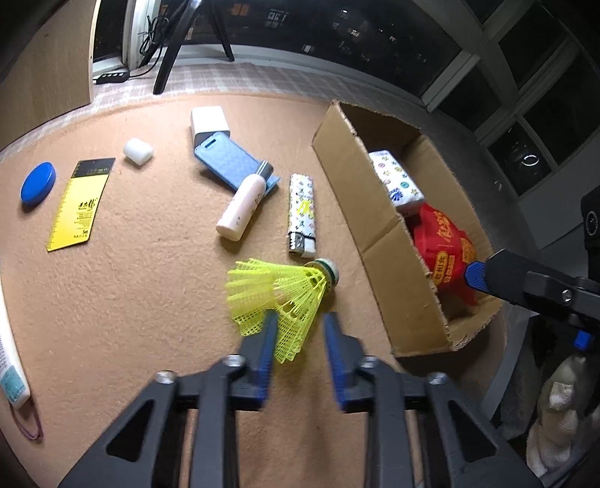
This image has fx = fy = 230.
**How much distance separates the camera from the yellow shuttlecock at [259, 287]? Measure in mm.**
133 mm

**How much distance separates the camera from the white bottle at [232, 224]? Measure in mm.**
166 mm

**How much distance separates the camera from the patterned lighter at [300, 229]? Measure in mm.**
198 mm

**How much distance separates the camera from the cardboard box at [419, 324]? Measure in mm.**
159 mm

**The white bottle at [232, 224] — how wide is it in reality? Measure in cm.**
2.0 cm

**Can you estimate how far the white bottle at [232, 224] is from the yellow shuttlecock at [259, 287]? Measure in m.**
0.059 m

